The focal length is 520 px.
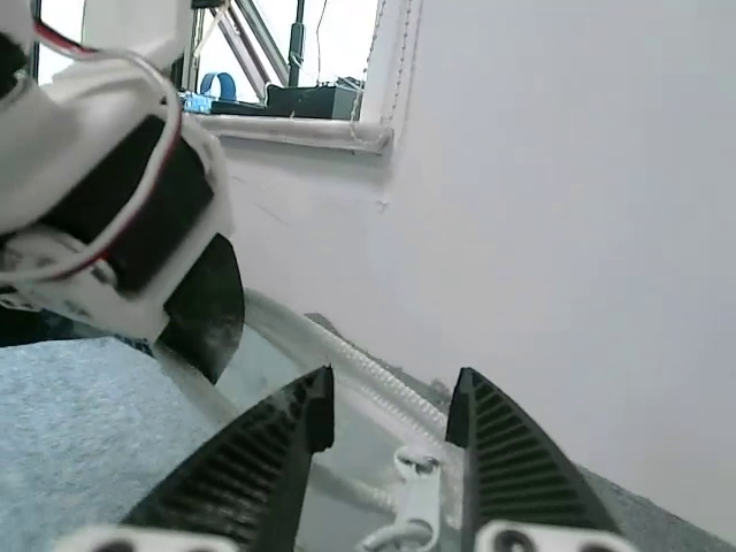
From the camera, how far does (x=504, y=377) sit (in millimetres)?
538

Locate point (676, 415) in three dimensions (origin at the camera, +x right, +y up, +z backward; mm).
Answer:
(243, -113, -423)

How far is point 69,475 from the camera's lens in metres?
0.36

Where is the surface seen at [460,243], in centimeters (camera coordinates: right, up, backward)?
(8.9, 3.7, -56.2)

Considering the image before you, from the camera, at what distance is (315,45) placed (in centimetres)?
94.1

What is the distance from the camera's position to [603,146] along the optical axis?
445 mm

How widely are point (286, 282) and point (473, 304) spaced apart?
340 millimetres

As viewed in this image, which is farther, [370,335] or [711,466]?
[370,335]

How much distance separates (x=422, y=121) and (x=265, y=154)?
12.22 inches

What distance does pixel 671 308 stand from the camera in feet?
1.39

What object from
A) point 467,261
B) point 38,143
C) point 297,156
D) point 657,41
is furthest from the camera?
point 297,156

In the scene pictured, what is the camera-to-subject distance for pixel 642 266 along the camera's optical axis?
1.428 ft

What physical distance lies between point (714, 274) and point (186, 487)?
16.94 inches

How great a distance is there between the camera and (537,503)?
0.08 meters

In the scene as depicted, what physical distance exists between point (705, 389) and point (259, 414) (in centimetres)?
41.8

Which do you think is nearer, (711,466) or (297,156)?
(711,466)

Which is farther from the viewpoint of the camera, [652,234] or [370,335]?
[370,335]

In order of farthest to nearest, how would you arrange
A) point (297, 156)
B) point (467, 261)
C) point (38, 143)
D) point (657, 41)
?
point (297, 156), point (467, 261), point (657, 41), point (38, 143)

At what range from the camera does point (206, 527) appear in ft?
0.25

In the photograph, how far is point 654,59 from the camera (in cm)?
41.1

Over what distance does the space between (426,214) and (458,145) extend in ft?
0.28

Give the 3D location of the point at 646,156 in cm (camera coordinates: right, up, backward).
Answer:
(21.8, 9.7, -42.3)

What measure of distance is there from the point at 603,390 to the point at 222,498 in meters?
0.45
